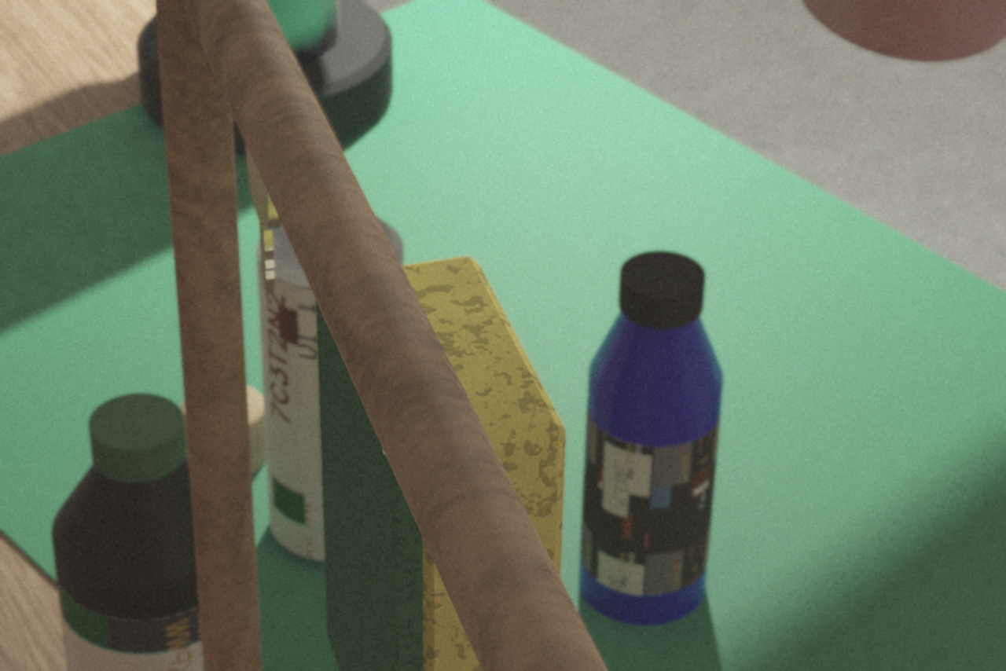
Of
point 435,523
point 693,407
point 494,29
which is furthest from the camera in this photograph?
point 494,29

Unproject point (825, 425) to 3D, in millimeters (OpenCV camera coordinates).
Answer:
(134, 37, 998)

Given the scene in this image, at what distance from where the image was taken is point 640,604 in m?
0.89

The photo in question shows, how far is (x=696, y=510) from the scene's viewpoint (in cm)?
87.2

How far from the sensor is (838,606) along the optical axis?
90.6 centimetres

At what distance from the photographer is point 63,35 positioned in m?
1.27

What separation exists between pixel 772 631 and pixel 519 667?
0.56m

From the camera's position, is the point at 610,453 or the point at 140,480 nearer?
the point at 140,480

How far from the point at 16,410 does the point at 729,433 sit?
296 mm

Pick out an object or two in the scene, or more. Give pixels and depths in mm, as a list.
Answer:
- bottle (130, 545): 760 mm

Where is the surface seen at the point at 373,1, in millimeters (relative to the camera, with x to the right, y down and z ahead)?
(-150, -389, 2790)

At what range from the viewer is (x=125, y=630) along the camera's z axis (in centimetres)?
77.2

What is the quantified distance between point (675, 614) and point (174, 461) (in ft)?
0.74

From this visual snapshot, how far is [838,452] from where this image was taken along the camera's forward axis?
98.4cm

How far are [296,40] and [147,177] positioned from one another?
9.8 cm

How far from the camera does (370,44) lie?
1189 millimetres

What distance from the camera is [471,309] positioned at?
47.1 centimetres

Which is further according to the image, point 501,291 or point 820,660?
point 501,291
